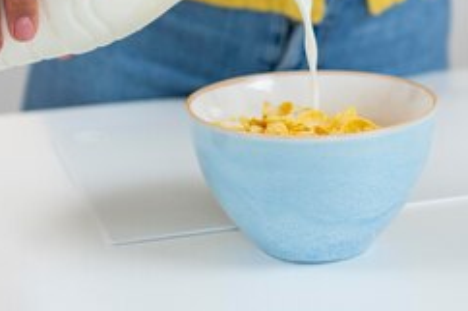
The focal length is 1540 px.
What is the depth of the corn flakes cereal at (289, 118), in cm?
89.8
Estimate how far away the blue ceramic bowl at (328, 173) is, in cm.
85.5
